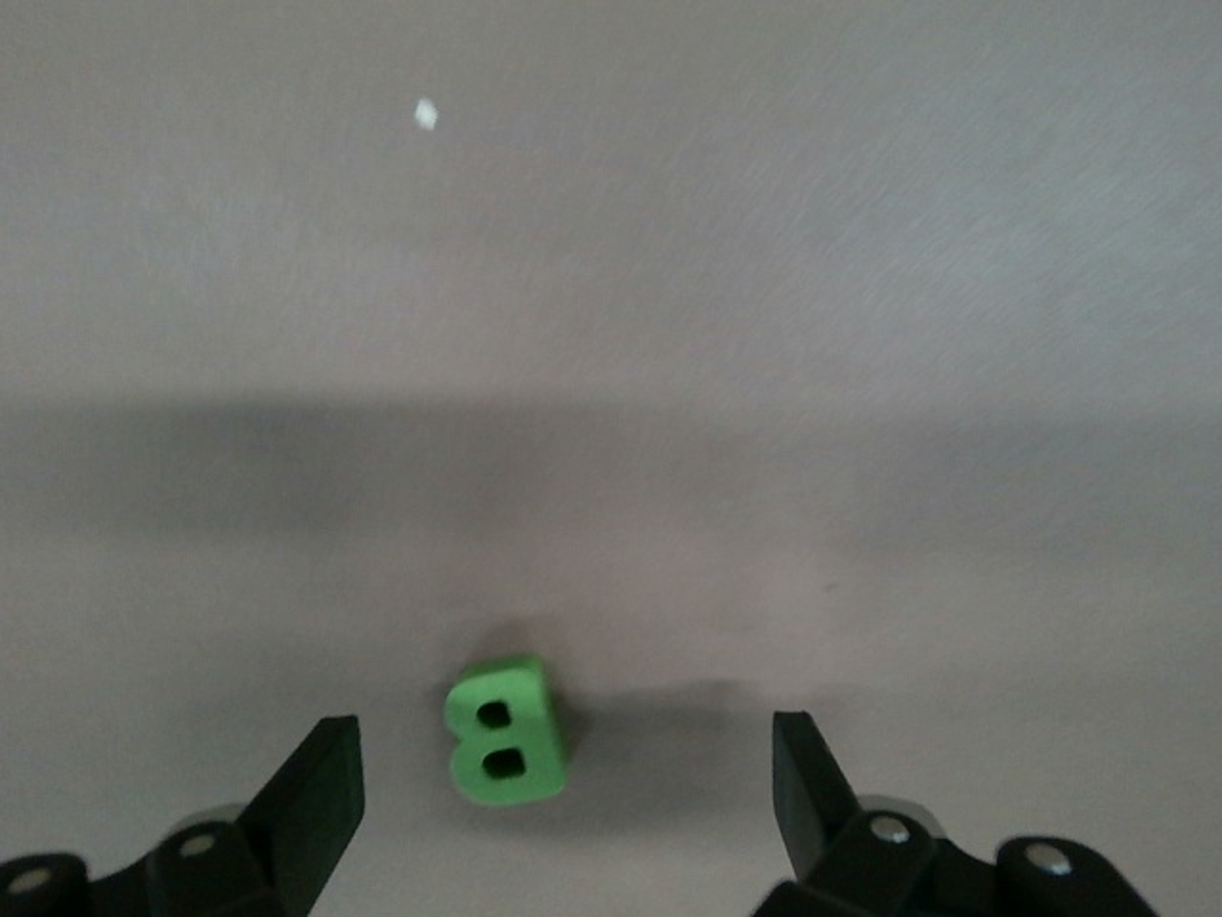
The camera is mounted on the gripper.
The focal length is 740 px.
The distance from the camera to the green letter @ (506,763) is 166mm.
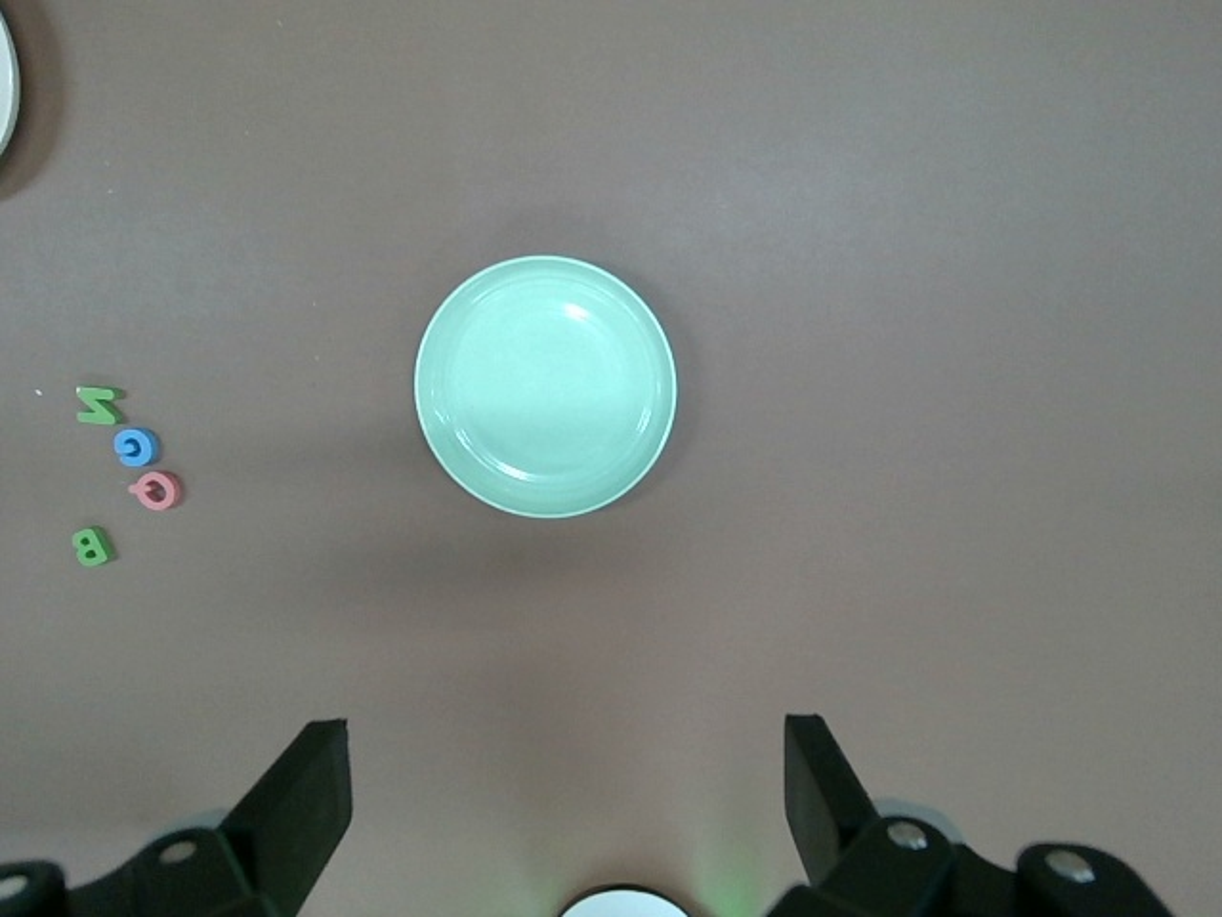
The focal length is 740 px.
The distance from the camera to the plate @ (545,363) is 574mm.
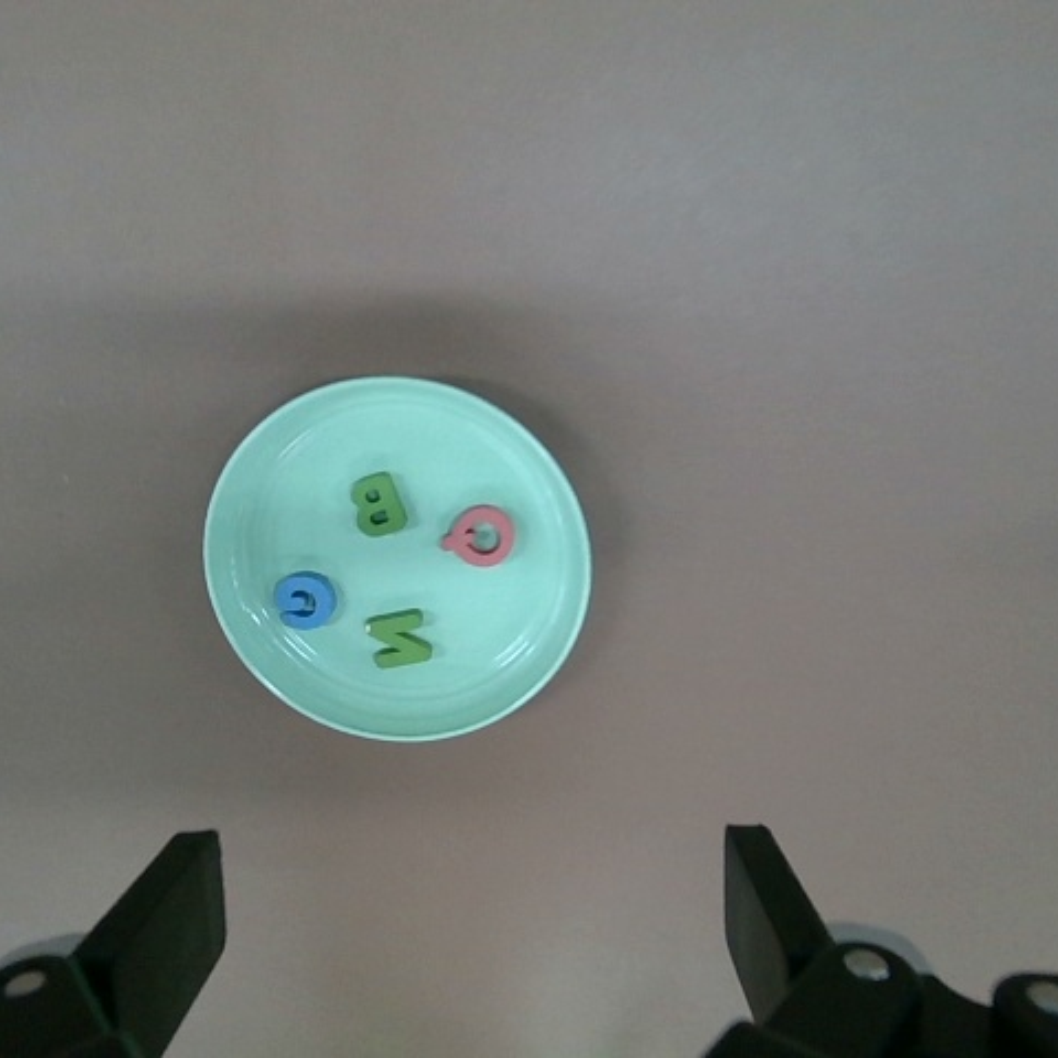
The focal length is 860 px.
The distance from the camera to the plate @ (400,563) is 457mm.
